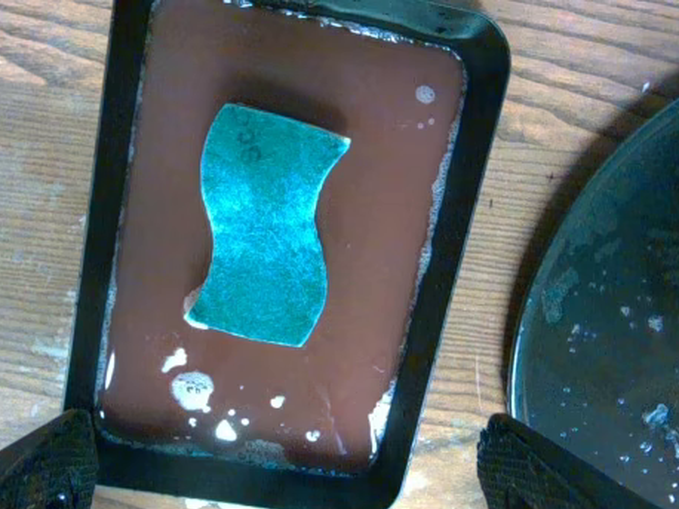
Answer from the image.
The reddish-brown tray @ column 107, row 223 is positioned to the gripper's left.
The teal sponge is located 16.0 cm from the end effector's fingertips.
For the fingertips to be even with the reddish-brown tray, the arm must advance 16.2 cm.
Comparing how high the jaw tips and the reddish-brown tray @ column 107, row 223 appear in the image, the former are lower.
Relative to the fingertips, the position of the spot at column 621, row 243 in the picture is higher.
